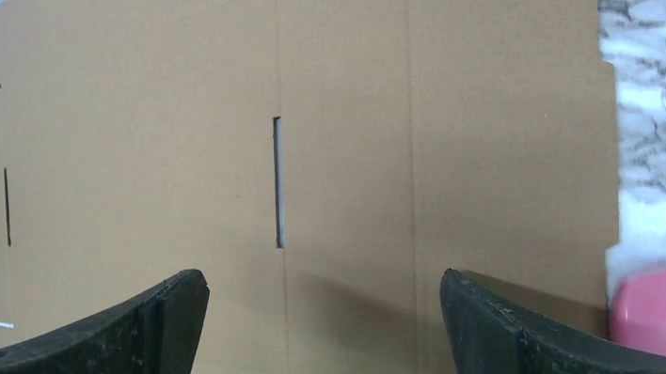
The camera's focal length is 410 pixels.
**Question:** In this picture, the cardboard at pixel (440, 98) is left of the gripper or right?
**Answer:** Right, judging by the image.

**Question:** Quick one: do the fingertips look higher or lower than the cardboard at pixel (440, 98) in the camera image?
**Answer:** In the camera image, the fingertips appear lower than the cardboard at pixel (440, 98).

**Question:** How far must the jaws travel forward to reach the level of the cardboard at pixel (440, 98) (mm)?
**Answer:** Roughly 55 millimeters.

